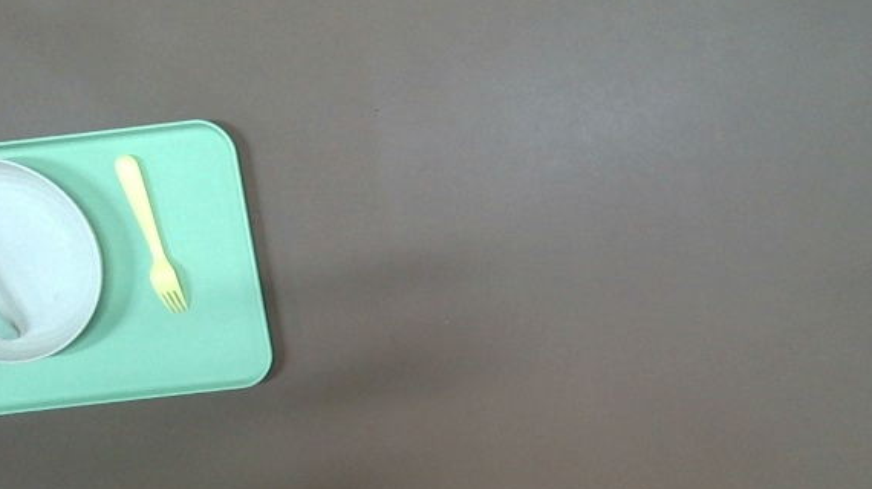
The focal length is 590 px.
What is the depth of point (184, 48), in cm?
54.9
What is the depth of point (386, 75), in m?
0.554
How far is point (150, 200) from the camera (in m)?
0.572
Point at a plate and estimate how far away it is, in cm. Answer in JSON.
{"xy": [37, 266], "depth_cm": 58.1}
